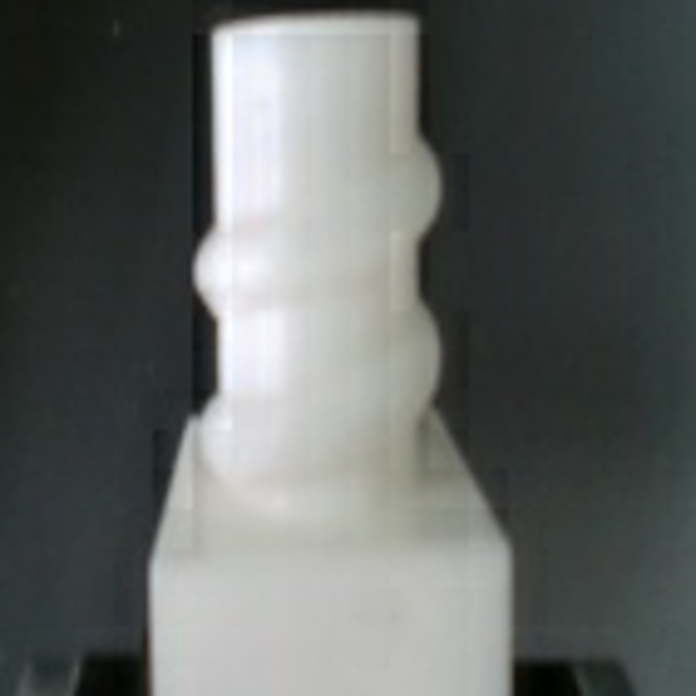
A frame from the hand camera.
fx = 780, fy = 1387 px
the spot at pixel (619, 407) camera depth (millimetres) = 127
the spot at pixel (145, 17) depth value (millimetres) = 115
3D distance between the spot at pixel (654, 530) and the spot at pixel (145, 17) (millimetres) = 91
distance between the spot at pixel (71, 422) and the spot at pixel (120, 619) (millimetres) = 21
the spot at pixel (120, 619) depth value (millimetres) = 129
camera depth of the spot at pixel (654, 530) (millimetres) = 129
